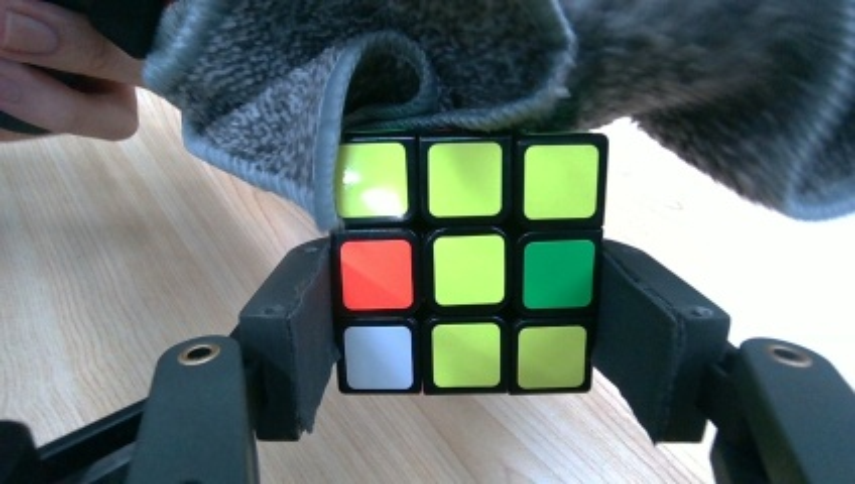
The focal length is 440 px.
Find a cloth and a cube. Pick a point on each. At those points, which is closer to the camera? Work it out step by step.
Cloth: at (404, 69), depth ≈ 11.0 cm
Cube: at (468, 263), depth ≈ 8.9 cm
Compare the depths: 8.9 < 11.0
Closer: cube
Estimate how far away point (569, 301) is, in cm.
9.0
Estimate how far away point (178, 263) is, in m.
0.20
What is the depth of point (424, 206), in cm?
8.8
